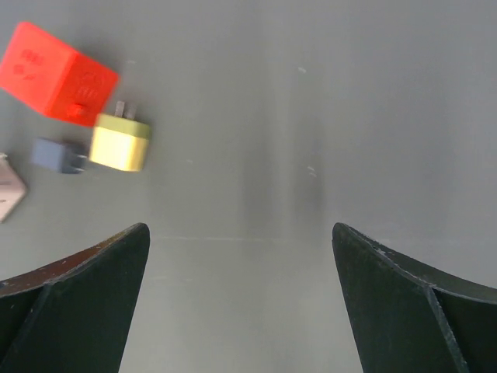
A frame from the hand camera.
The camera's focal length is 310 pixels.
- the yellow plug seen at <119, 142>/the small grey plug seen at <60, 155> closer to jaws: The yellow plug.
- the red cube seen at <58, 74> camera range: 25 cm.
